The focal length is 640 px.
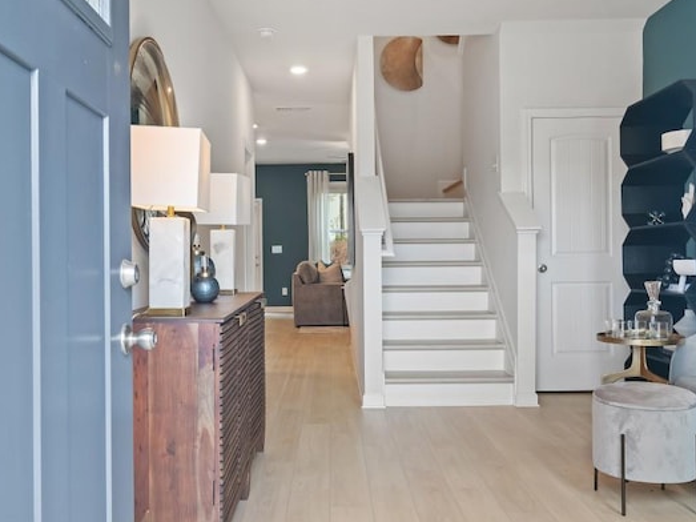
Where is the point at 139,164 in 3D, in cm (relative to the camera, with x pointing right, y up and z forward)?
(-67, 31, 202)

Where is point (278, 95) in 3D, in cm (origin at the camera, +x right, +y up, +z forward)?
(-73, 174, 665)

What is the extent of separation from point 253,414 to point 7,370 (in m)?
2.27

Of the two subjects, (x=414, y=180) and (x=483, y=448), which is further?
(x=414, y=180)

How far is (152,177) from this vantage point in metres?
2.02

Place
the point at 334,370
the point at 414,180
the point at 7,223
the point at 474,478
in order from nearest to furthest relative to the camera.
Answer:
the point at 7,223 < the point at 474,478 < the point at 334,370 < the point at 414,180

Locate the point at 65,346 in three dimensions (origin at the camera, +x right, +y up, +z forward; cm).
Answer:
(-41, -13, 92)

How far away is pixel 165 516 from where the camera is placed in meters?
2.05

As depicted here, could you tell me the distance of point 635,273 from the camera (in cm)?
429

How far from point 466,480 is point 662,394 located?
3.05 ft

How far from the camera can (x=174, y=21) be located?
309 cm

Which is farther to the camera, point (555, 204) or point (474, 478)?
point (555, 204)

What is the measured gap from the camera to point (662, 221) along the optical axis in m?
4.05

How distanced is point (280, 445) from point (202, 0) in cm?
266

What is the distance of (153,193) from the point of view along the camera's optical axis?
2.02 metres

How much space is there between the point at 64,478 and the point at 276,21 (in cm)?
402

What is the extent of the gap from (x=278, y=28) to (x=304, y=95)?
6.96ft

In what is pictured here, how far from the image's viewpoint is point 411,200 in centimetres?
684

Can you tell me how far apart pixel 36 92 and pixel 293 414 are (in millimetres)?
3531

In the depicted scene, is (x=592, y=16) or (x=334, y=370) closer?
(x=592, y=16)

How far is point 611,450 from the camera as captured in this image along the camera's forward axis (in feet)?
8.58

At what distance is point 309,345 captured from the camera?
7.12 m

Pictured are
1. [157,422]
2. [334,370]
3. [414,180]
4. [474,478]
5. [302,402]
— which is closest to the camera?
[157,422]
